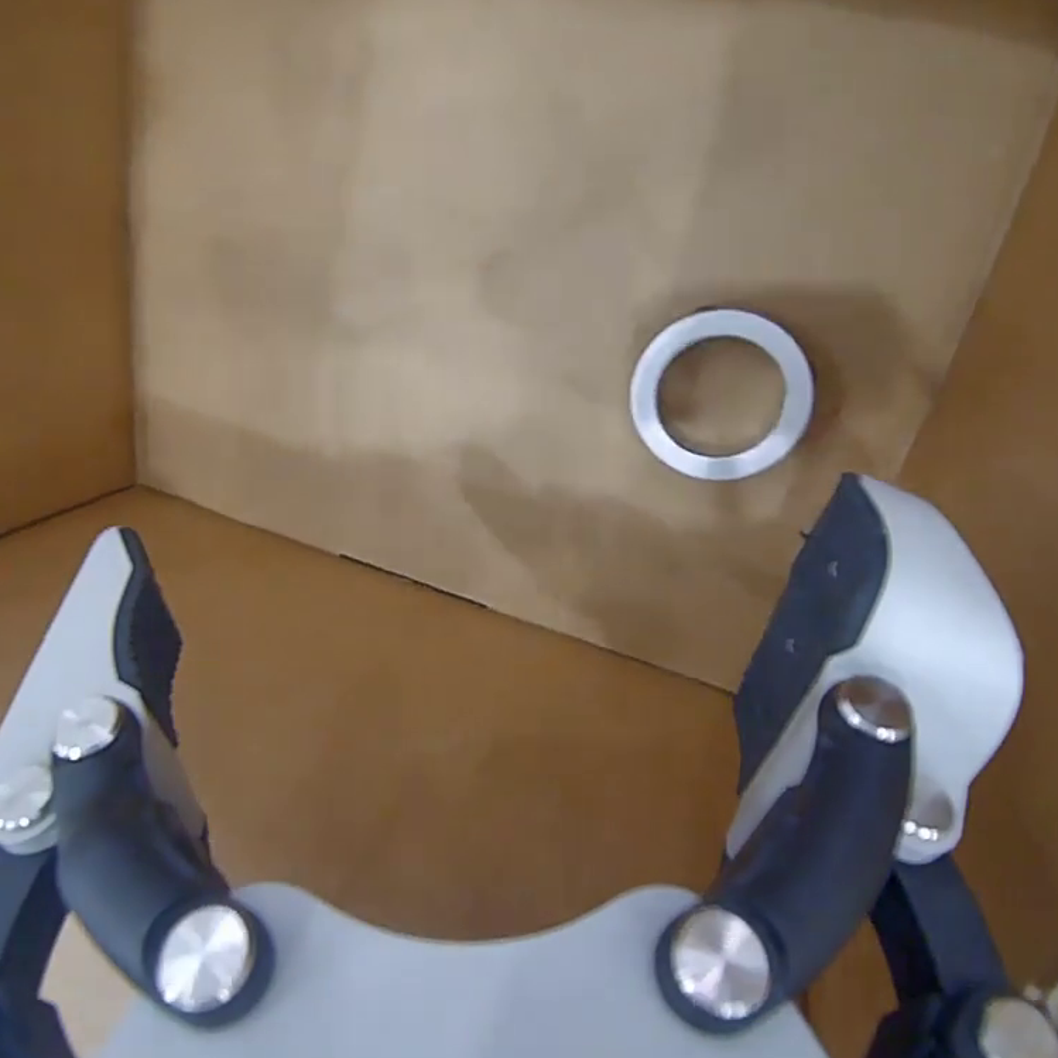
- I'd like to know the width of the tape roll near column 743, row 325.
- roughly 5.2 centimeters
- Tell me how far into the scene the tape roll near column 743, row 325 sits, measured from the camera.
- roughly 19.1 centimeters
